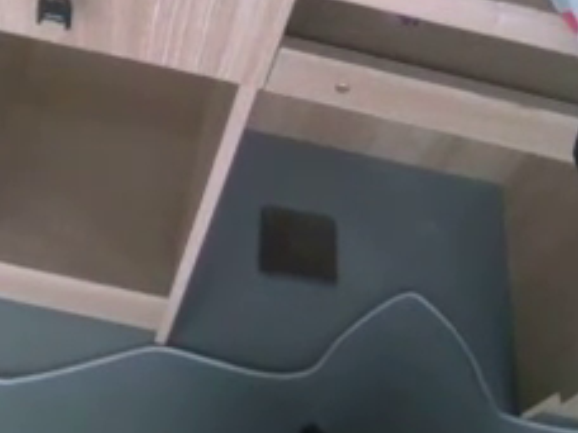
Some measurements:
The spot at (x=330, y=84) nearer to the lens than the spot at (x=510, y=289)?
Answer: Yes.
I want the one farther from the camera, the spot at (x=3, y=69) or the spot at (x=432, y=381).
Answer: The spot at (x=432, y=381).
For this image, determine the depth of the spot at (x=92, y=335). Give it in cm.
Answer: 108.2 cm.
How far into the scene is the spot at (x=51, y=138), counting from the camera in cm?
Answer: 106.0 cm.
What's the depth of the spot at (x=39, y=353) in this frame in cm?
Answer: 105.0 cm.
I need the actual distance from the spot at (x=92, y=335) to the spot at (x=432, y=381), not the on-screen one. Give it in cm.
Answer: 46.9 cm.
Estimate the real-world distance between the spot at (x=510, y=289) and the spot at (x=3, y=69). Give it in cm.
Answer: 79.6 cm.
